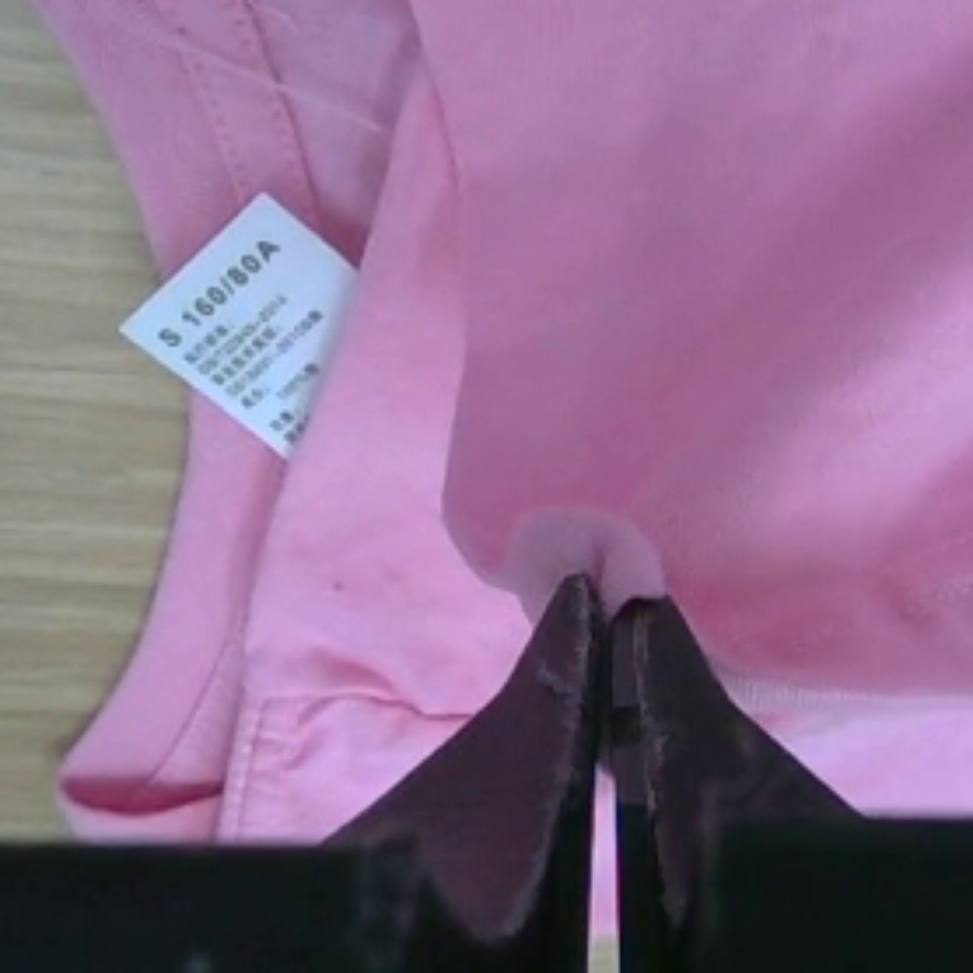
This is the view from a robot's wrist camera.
Question: Depth estimate for the label at column 243, row 323, please. Give it in cm. Roughly is fine. Tell me briefly.
Answer: Looks like 20 centimeters.

